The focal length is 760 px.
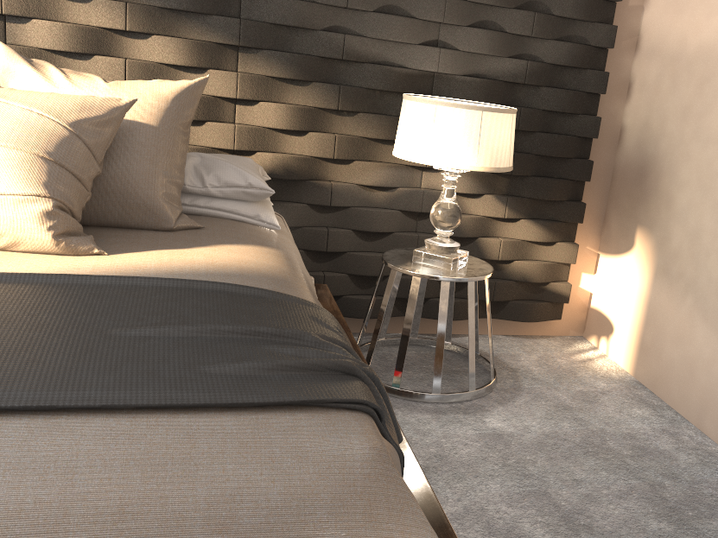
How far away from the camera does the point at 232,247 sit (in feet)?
7.74

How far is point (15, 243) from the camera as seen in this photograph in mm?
2042

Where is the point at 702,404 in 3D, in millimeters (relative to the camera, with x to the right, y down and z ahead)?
(1320, 524, 2793)

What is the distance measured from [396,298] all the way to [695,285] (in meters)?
1.30

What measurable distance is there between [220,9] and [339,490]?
7.39ft

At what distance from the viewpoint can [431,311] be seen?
349cm

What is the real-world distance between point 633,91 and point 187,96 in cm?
202

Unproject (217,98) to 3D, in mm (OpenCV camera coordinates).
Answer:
(-546, -667, 3075)

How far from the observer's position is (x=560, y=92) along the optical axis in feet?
10.8

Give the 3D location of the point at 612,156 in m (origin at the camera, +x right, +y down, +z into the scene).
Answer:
(1.21, -0.54, 3.53)

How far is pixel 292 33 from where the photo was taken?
307 cm

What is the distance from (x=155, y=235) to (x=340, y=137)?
1.06m

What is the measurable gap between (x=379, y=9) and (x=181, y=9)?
0.76 metres

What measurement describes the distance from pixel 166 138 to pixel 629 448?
1875 millimetres

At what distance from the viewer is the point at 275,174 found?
317 centimetres

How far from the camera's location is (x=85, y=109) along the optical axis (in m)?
2.21

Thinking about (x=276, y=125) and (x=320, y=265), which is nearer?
(x=276, y=125)

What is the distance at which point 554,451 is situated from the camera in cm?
254

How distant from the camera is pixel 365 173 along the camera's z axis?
3.24m

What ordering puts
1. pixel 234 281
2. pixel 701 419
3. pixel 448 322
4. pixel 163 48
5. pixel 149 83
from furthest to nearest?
pixel 448 322 → pixel 163 48 → pixel 701 419 → pixel 149 83 → pixel 234 281

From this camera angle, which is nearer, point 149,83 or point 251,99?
point 149,83

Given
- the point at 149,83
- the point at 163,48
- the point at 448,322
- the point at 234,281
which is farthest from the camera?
the point at 448,322

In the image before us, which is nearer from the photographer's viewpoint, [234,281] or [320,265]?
[234,281]
